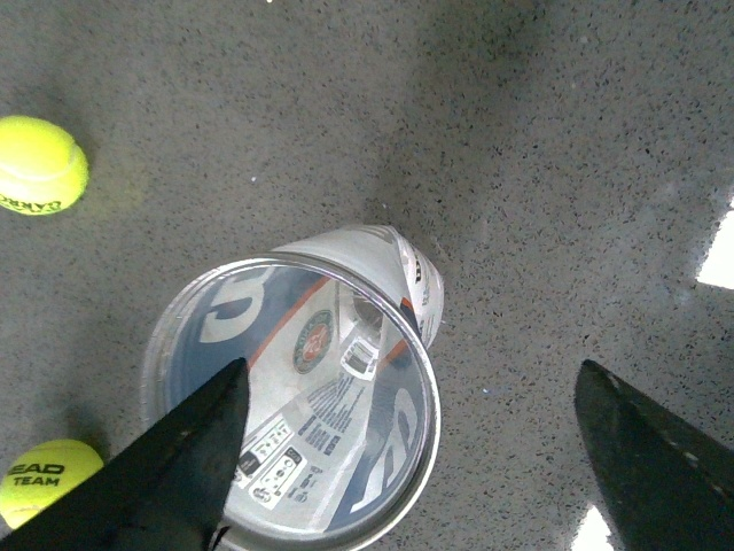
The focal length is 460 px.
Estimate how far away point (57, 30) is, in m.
0.35
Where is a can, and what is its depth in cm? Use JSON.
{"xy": [302, 482], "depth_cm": 14.9}
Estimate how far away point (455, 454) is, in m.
0.32
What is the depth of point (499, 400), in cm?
30.6
